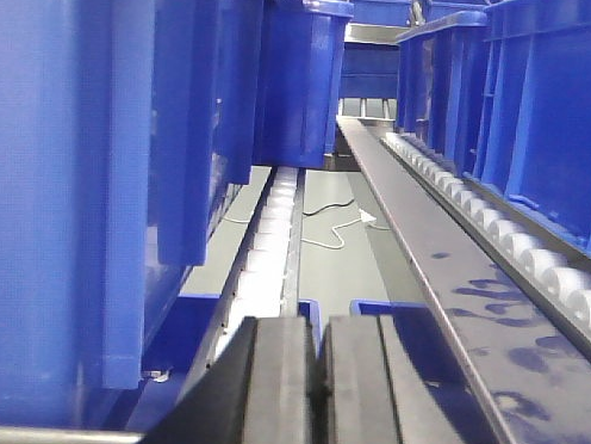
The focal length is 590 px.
What is the depth value of the roller track at (534,272) in inches? Format: JSON -> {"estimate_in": 15.1}
Find the real distance, not the image one, between the roller track at (534,272) and the point at (298,147). I need it in inches. Format: JSON -> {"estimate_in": 11.6}
Tell me the distance from the viewpoint to the point at (263,110). I need it in inches. Format: JSON -> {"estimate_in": 22.9}
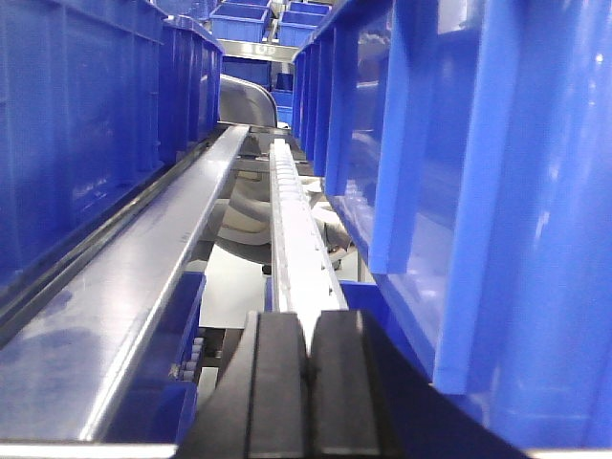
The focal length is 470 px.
What is the depth value of the point at (291,401) in inches? Format: JSON -> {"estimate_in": 3.0}
Find the real distance, not the image one, between the point at (300,260) and the flat steel beam at (143,287). I need it in inches. Format: JSON -> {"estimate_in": 4.8}
Tell me the distance from the viewpoint to the flat steel beam at (143,287). I need it in inches. Format: JSON -> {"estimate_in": 9.6}
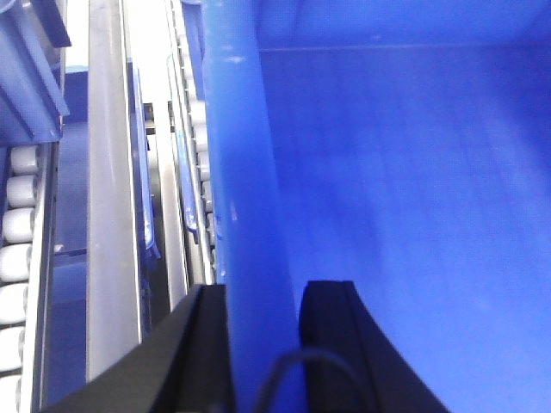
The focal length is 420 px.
What is the depth value of the point at (349,75) in inches? Format: JSON -> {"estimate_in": 12.5}
Find the real distance, not the image one, between the point at (368,180) and the point at (392,110). I need it in inches. Format: JSON -> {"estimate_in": 2.4}
Tell me the distance from the viewpoint to the point at (91,61). I need it in inches. Format: JSON -> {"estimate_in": 17.2}
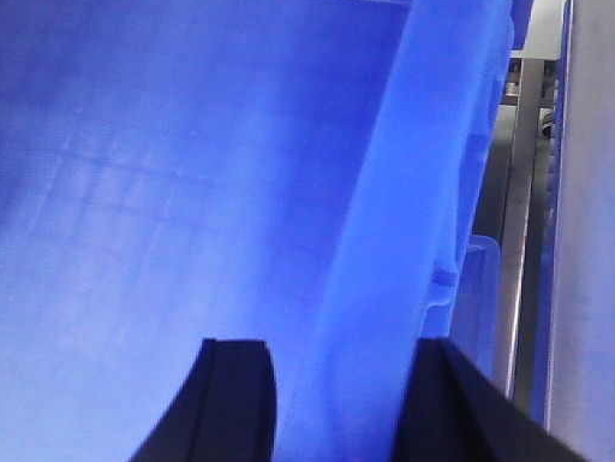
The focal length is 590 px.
What is the depth value of the point at (198,138) in inches? Format: JSON -> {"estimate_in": 11.5}
Find the real distance, not the image one, between the steel rail at (595,189) and the point at (336,128). I need it in inches. Format: JSON -> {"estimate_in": 5.4}
Tell me the distance from the viewpoint to the steel rail at (595,189). I need it in inches. Format: JSON -> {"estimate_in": 11.9}
